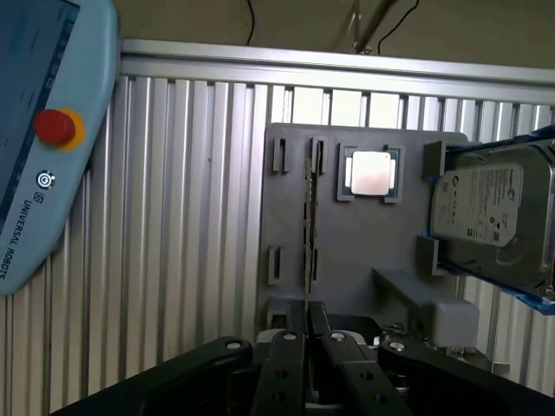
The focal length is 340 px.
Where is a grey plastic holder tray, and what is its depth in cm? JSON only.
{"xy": [365, 233], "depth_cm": 35.0}
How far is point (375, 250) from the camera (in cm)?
35.1
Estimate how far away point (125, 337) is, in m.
0.361
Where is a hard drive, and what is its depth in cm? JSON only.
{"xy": [492, 225], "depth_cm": 25.4}
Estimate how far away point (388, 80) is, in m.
0.349
